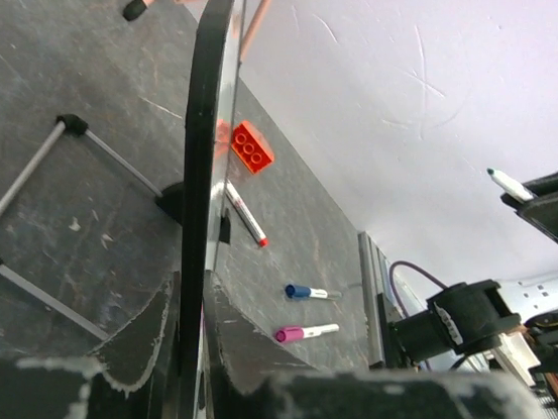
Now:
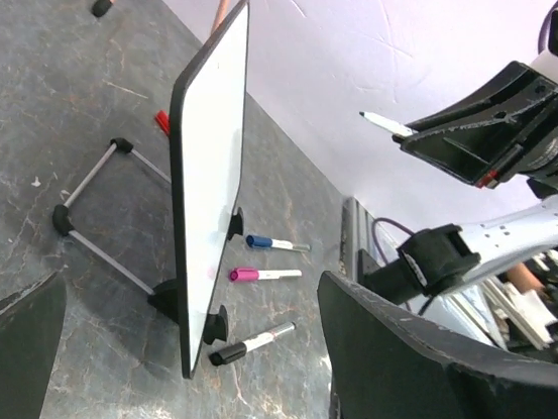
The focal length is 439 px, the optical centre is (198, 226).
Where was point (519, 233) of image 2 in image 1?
[556, 294]
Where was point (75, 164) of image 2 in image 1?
[115, 199]
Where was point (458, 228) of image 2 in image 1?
[497, 285]
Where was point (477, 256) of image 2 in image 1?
[517, 317]
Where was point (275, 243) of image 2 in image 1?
[313, 293]
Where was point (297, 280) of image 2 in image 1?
[334, 335]
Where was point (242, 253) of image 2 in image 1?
[283, 306]
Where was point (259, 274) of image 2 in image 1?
[304, 332]
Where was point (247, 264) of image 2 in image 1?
[289, 319]
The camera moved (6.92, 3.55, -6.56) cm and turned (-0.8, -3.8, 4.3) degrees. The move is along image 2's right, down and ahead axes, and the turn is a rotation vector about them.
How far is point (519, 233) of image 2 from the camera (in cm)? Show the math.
Match in image 1: (556, 294)
Lens distortion: too large to triangulate
Depth ≈ 60.8 cm
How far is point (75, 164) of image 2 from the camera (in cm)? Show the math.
Match in image 1: (115, 199)
Lens distortion: small
Without the rotation = (115, 199) rotated by (0.8, 3.8, -4.3) degrees = (143, 198)
Disparity in x = 143 - 75 = 68 px
Pixels from centre = 143 - 198 = -55 px
Depth = (focal length · move right - pixels from centre · move ahead) / disparity = (439 · 6.92 - (-55) · (-6.56)) / 68 = (3037.88 - 360.8) / 68 = 2677.08 / 68 = 39.4 cm
